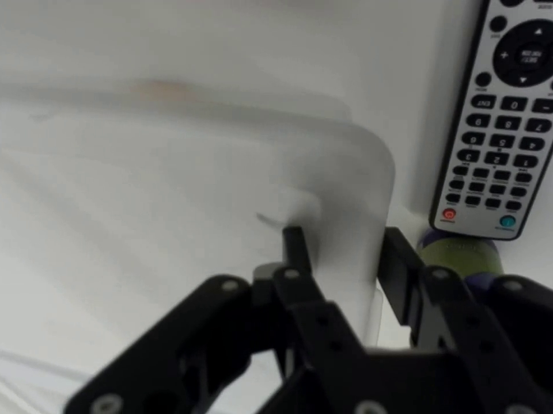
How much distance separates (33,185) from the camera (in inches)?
7.33

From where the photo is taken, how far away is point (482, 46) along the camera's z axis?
205 mm

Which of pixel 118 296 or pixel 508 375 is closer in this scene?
pixel 508 375

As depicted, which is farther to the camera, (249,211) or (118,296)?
(118,296)

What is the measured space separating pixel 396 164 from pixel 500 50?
83 millimetres

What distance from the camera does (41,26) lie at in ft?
0.904

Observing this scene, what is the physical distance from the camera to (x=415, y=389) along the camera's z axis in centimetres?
8.5

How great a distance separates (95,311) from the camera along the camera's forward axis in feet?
0.740

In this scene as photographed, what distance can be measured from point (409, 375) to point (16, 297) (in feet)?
0.758

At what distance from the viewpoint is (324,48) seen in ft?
0.783

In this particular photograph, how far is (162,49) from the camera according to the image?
263mm

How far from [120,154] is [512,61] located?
0.605 feet

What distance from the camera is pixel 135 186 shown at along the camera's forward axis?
0.171 metres

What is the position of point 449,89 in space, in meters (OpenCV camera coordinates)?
(0.093, -0.064, 0.233)

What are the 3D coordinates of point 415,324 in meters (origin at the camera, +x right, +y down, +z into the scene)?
(0.043, 0.037, 0.132)

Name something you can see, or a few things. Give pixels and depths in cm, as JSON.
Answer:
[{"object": "remote", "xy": [518, 115], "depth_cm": 21.8}, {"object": "lid", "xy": [122, 201], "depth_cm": 17.7}]

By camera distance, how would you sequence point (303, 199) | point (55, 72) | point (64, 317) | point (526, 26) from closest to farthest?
point (303, 199), point (526, 26), point (64, 317), point (55, 72)

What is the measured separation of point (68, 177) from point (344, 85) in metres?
0.156
